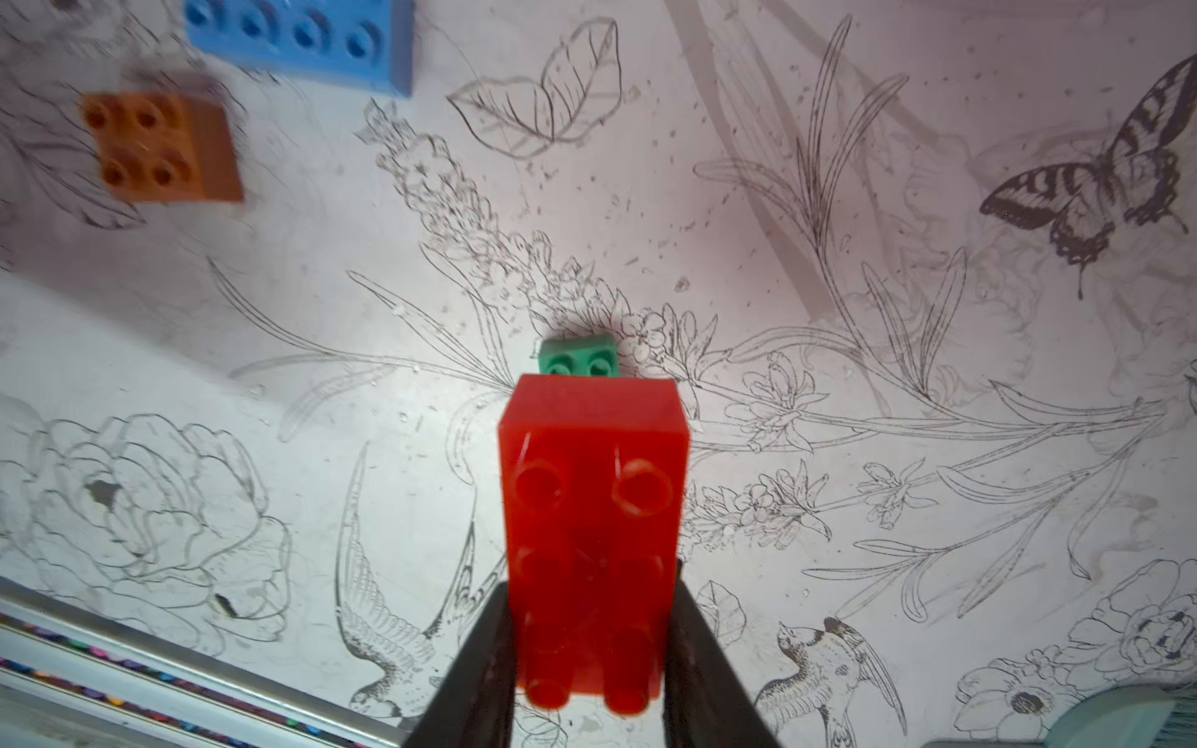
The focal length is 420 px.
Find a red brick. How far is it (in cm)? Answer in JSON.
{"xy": [593, 492], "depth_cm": 7.2}
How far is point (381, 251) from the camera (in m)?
0.17
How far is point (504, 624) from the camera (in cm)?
7.9
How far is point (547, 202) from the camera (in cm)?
16.9
